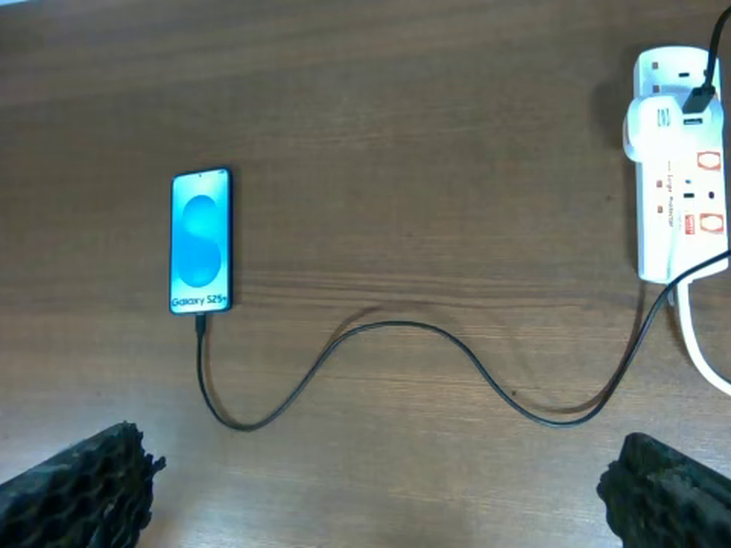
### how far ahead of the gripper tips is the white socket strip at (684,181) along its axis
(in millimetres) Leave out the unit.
341

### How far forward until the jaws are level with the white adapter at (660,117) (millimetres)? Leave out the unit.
342

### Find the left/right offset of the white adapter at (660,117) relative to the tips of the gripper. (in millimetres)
right by 221

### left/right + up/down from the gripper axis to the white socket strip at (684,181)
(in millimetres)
right by 253; down by 32

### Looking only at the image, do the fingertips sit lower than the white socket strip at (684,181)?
yes

